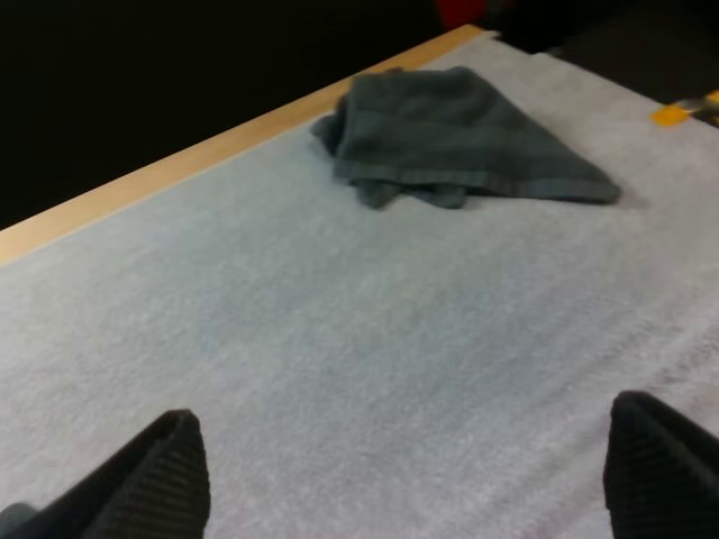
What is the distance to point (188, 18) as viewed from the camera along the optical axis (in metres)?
0.819

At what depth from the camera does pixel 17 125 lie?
77.1 cm

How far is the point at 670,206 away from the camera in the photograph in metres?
0.627

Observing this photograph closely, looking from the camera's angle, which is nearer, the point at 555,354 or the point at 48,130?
the point at 555,354

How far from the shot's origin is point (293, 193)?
684 mm

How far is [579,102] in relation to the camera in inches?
30.06

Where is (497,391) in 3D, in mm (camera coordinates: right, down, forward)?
(90, 80, 499)

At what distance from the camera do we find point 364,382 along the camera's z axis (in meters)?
0.513

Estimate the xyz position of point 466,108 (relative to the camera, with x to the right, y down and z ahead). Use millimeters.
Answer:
(97, -180, 710)

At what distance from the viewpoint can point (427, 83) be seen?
71.8cm

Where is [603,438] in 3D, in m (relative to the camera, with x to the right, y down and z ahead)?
(0.156, 0.106, 0.466)

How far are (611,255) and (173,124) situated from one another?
553 millimetres

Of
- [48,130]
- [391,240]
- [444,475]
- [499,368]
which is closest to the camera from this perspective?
[444,475]

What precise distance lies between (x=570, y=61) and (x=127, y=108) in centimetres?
53.7

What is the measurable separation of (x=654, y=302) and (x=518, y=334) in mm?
113

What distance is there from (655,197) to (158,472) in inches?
24.87

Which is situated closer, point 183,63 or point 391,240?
point 391,240

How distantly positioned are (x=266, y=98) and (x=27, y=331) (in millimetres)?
471

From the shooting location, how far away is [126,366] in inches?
21.35

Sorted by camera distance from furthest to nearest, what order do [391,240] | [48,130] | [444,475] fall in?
[48,130] → [391,240] → [444,475]

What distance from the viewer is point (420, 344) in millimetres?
535

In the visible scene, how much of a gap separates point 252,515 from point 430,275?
0.811 feet

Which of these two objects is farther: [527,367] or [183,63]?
[183,63]
